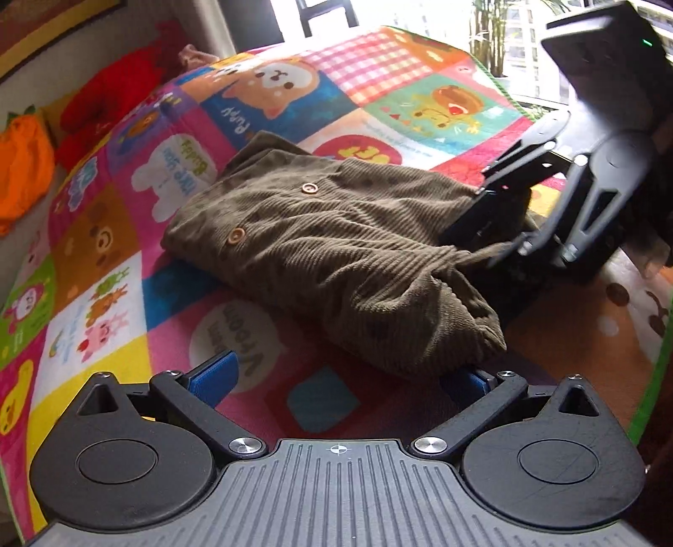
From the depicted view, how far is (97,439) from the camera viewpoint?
0.05 m

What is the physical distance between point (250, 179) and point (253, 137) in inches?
5.21

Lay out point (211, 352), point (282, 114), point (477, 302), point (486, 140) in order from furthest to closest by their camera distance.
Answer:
point (282, 114) > point (486, 140) > point (211, 352) > point (477, 302)

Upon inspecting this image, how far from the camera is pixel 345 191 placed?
26.7 cm

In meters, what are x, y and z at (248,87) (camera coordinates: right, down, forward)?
(-0.153, -0.334, 0.454)

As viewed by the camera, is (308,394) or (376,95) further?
(376,95)

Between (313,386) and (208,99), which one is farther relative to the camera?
(208,99)

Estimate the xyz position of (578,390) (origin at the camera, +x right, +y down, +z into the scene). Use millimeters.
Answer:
(72, 33, 70)

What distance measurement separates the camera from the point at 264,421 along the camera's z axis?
6.52 inches

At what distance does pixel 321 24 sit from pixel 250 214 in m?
3.29

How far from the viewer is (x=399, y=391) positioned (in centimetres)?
16.2

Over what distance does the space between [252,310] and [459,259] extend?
15.7cm

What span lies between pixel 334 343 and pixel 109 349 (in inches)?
9.03

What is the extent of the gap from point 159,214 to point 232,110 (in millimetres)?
207

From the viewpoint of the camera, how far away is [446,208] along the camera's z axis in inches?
9.22

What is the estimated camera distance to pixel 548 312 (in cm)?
16.8

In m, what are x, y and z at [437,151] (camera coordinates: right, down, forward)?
(0.133, -0.172, 0.381)

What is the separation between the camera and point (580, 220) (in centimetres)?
10.4

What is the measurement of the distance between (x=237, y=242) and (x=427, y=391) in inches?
6.43

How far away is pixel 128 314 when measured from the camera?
11.01 inches

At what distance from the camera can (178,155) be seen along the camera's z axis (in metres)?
0.44

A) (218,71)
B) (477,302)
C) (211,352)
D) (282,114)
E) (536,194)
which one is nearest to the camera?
(477,302)

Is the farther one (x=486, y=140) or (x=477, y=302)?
(x=486, y=140)
